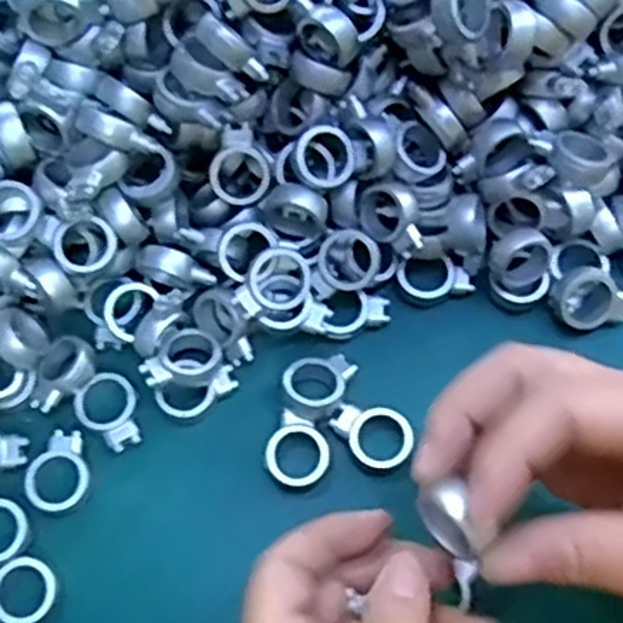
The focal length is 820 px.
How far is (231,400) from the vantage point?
1.144 ft

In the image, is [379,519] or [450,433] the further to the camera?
[379,519]

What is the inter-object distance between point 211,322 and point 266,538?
3.72 inches

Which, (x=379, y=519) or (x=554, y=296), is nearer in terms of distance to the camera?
(x=379, y=519)

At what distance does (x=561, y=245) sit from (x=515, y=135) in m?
0.05

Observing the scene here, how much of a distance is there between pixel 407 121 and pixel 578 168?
0.240 feet

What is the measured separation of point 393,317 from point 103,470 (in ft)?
0.46

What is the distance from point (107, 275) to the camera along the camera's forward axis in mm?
363

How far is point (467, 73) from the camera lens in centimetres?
33.9

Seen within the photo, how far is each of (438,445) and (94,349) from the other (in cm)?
16.9

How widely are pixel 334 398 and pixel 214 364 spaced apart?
0.05 meters

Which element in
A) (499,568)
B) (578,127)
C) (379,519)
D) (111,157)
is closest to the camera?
(499,568)

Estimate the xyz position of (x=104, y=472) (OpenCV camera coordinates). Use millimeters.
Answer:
(-86, 67, 336)

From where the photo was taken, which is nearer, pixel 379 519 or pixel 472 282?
pixel 379 519

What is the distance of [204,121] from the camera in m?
0.34

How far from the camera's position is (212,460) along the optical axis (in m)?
0.34

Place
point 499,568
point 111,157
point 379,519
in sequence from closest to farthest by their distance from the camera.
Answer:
point 499,568
point 379,519
point 111,157

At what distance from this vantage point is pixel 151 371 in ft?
1.10

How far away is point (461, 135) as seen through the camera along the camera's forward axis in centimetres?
35.2

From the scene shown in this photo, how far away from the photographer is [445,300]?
0.37 meters

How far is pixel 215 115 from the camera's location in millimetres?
337

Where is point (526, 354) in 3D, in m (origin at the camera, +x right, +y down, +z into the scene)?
(0.067, 0.014, 0.258)

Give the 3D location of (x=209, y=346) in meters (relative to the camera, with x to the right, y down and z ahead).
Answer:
(-0.044, 0.015, 0.351)
